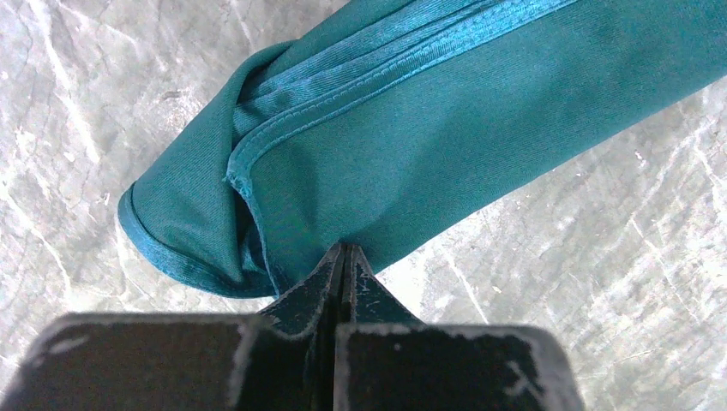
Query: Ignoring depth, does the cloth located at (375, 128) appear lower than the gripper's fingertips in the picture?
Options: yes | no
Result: no
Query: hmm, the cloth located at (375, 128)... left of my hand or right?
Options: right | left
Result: right
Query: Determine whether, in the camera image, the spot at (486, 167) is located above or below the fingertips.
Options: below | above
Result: above
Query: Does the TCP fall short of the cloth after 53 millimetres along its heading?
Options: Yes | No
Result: No
